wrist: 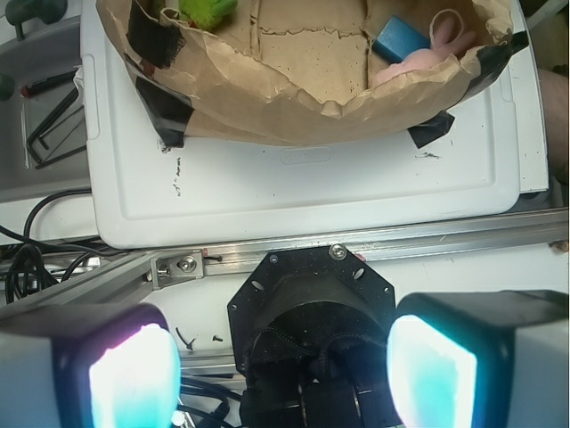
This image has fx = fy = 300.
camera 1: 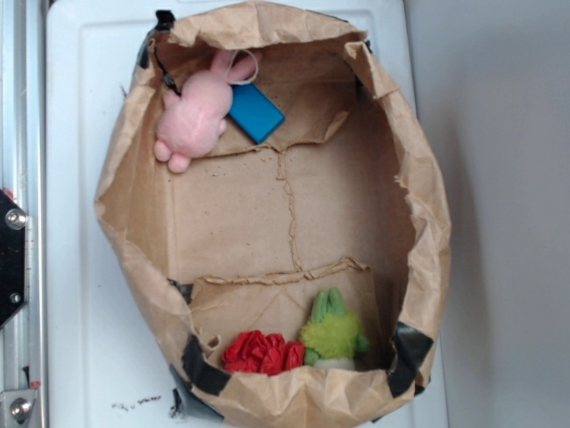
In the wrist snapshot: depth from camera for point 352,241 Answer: approximately 0.275 meters
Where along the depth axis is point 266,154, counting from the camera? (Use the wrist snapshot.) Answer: approximately 0.276 meters
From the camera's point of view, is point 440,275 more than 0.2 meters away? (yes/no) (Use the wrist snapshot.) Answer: yes
